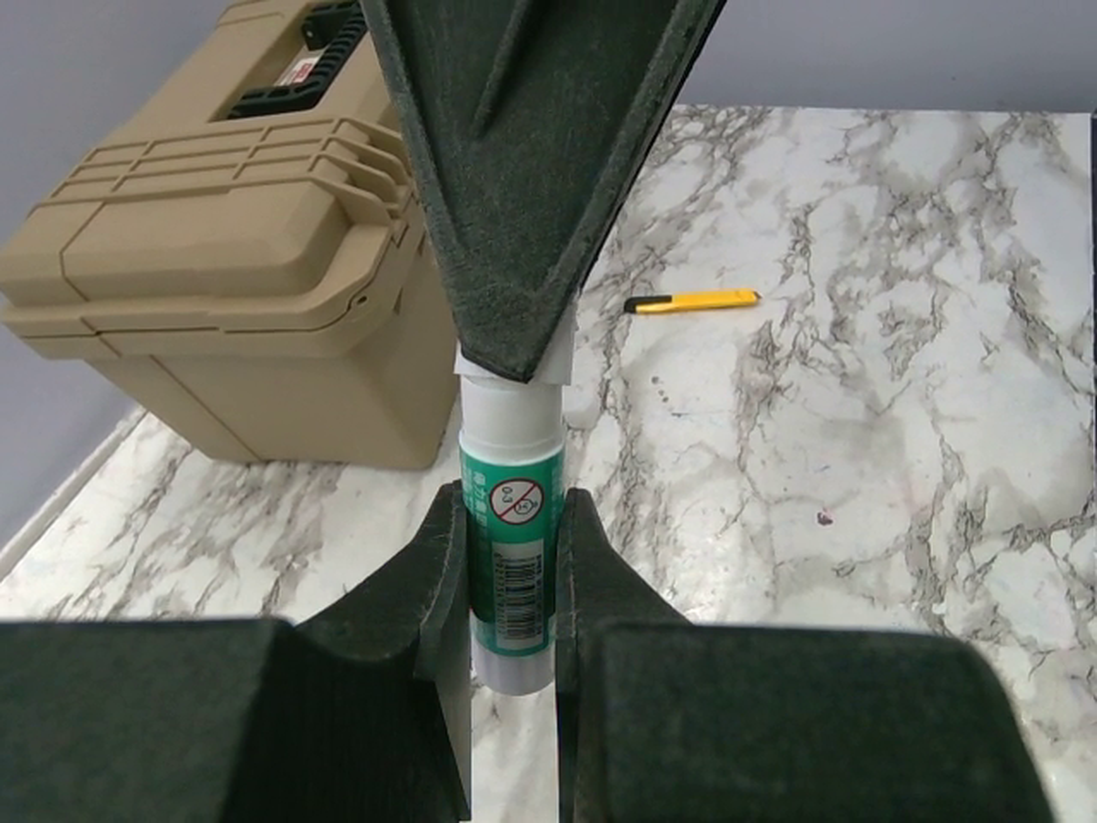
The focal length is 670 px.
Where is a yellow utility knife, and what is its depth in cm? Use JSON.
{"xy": [691, 302], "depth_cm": 53.3}
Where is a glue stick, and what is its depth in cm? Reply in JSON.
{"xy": [511, 558], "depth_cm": 12.6}
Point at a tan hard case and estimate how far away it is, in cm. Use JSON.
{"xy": [223, 292], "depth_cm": 34.4}
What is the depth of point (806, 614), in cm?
37.9
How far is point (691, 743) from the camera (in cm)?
3.0
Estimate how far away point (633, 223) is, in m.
0.615
